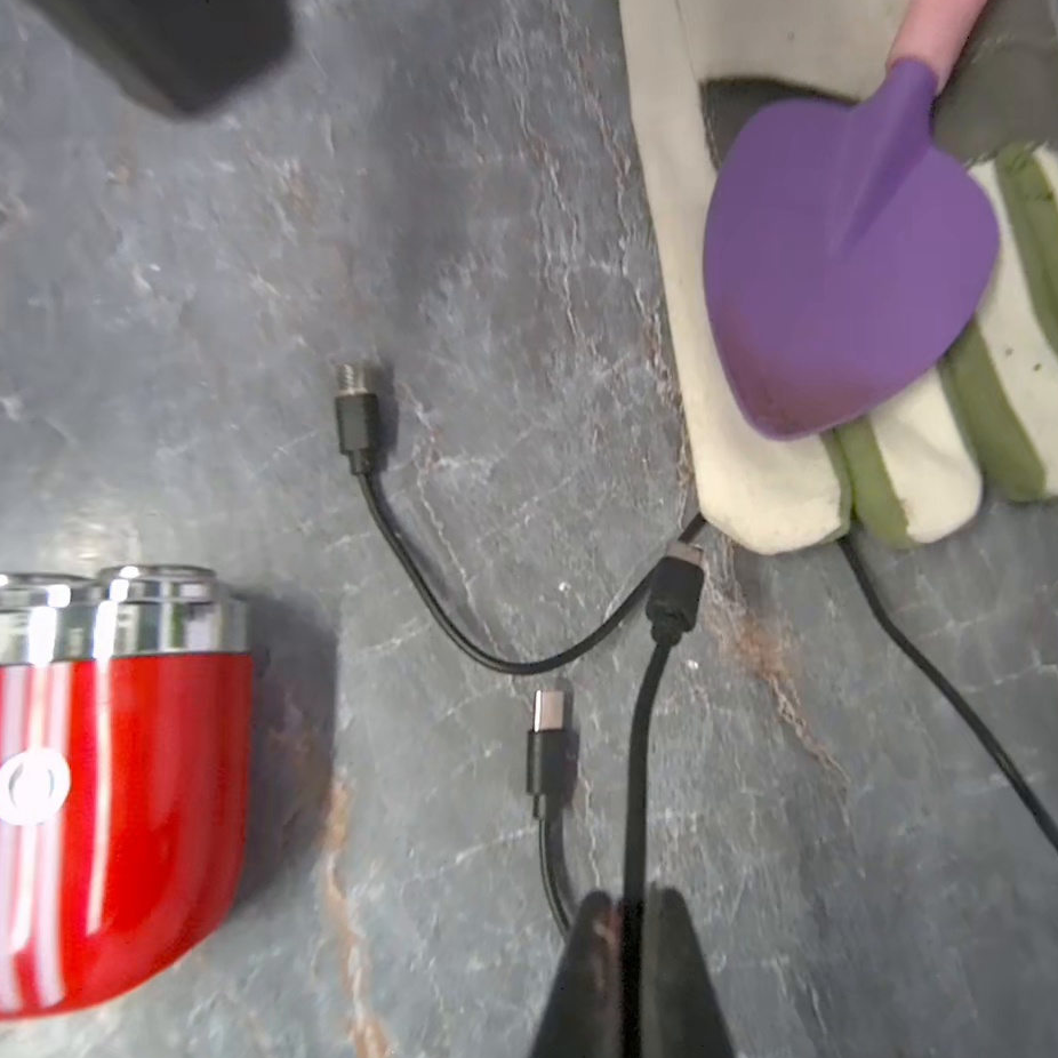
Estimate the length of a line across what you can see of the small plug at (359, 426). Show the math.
True size ≈ 2.5 cm
Opposite edges: (354, 364), (364, 475)
Size in the image = √((364 − 354)² + (475 − 364)²) = 111 px
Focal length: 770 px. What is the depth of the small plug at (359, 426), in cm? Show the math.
Distance from the camera = focal length × true size / size in the image = 770 × 2.5 / 111 = 17.3 cm
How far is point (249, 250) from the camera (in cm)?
18.9
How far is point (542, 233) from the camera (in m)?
0.20
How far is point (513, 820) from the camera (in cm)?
16.7
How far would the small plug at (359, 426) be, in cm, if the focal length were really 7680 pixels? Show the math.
Distance from the camera = focal length × true size / size in the image = 7680 × 2.5 / 111 = 173.0 cm
